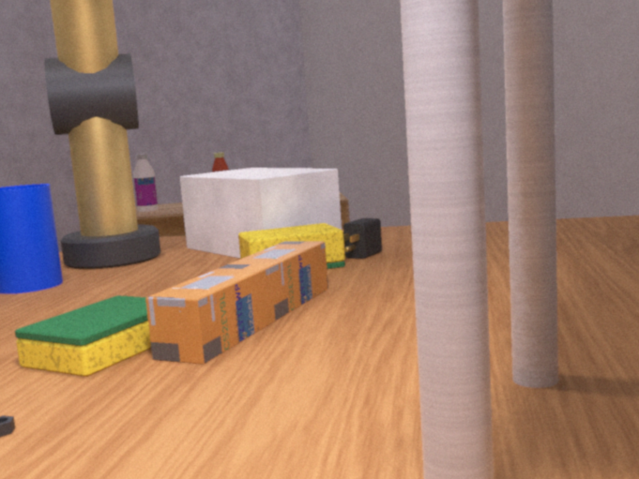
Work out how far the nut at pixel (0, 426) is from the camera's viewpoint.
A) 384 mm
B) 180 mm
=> A
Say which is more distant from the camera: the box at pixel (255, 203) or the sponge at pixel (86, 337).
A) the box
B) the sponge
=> A
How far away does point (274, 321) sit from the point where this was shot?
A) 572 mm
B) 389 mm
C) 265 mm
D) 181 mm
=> A
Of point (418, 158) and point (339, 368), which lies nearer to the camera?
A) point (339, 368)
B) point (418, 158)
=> B
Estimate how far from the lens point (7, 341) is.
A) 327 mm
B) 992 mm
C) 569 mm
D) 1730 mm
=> C
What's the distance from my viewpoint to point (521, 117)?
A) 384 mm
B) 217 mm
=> A
